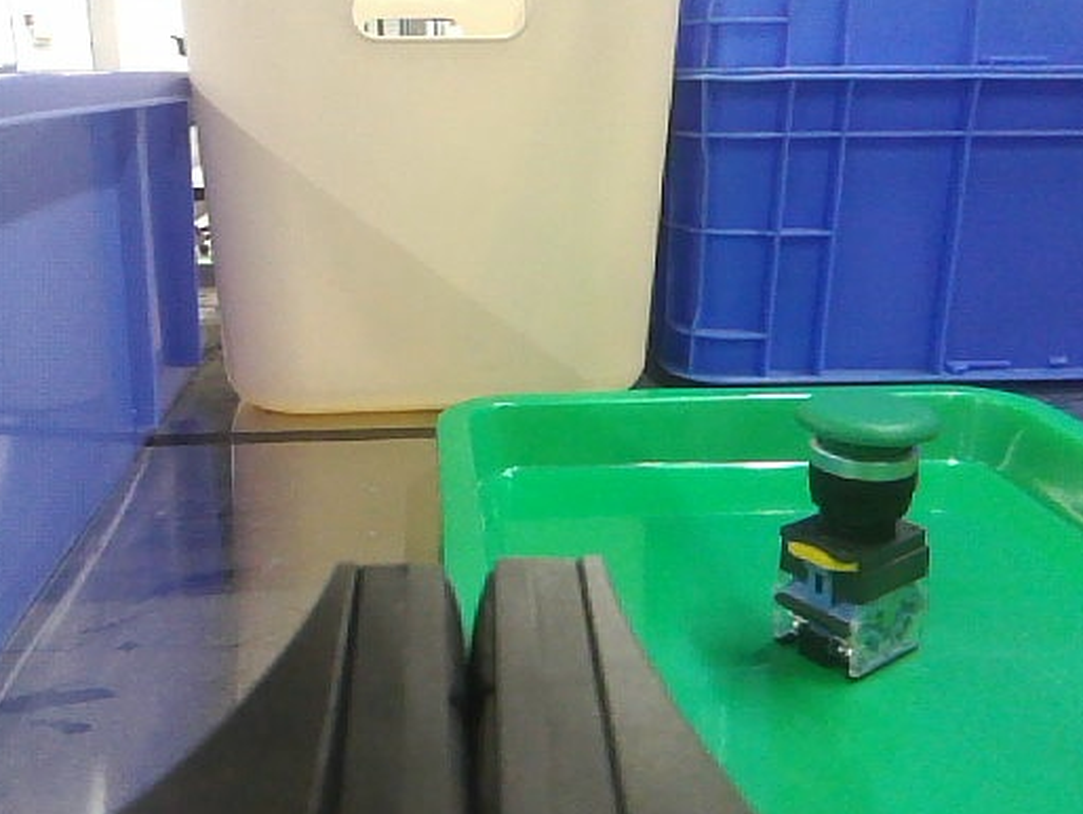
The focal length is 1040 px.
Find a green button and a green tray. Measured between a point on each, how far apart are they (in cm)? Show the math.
Green button: at (867, 418), depth ≈ 28.7 cm
Green tray: at (985, 777), depth ≈ 25.9 cm
Difference across the image ≈ 8.9 cm
Depth difference = 28.7 − 25.9 = 2.8 cm
Total distance = √(difference across the image² + depth difference²) = √(8.9² + 2.8²) = 9.3 cm
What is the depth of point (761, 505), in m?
0.417
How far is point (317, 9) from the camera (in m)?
0.458
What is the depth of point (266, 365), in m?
0.516
